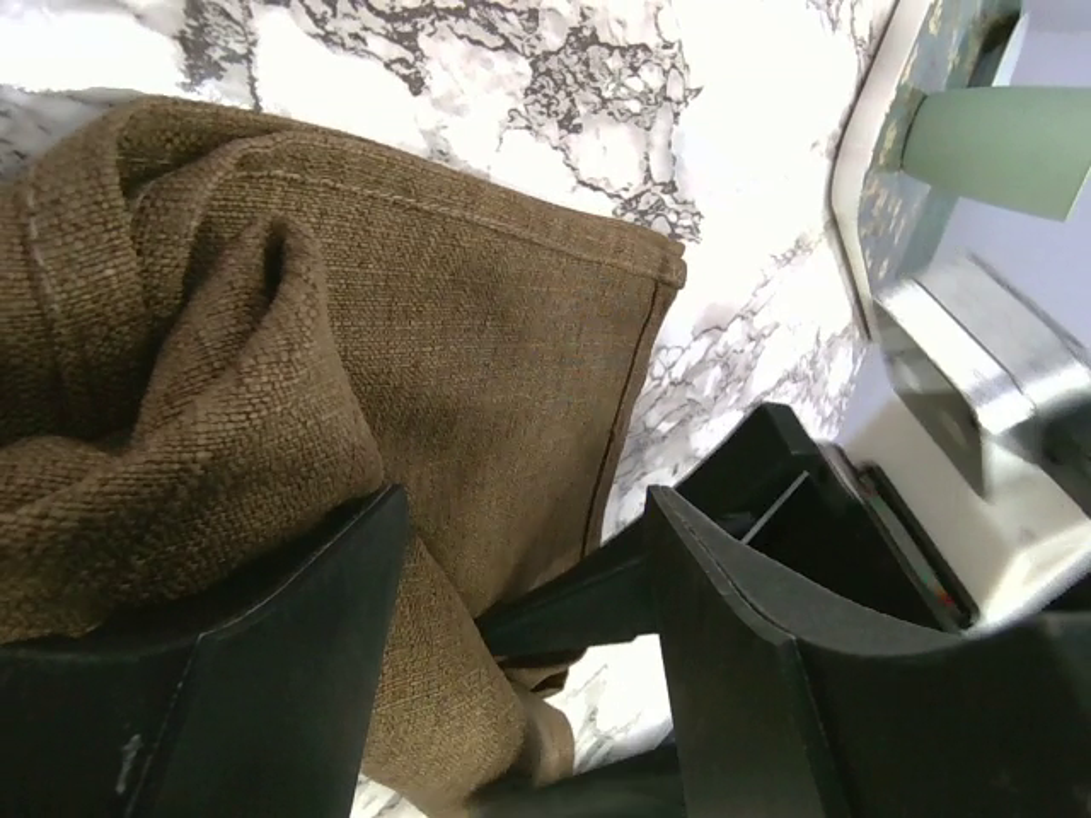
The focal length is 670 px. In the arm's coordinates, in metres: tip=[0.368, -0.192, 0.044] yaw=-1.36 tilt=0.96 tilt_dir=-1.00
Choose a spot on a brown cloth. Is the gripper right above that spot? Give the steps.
Brown cloth: pixel (266, 319)
Spot straight below the gripper: (430, 455)
Error right in the image ≈ -0.040 m
Error up in the image ≈ 0.056 m
Image right, in the arm's axes = (cos(yaw), sin(yaw)) = (cos(-1.36), sin(-1.36)) = (0.209, -0.978)
Image up, in the arm's axes = (-sin(yaw), cos(yaw)) = (0.978, 0.209)
Move = error right * image right + error up * image up = -0.040 * (0.209, -0.978) + 0.056 * (0.978, 0.209) = (0.046, 0.051) m
New position = tip + move = (0.368, -0.192) + (0.046, 0.051) = (0.414, -0.141) m
Length of the move = sqrt(0.046^2 + 0.051^2) = 0.069 m
Lined up (within 0.02 m)? 0.069 >= 0.02, so no
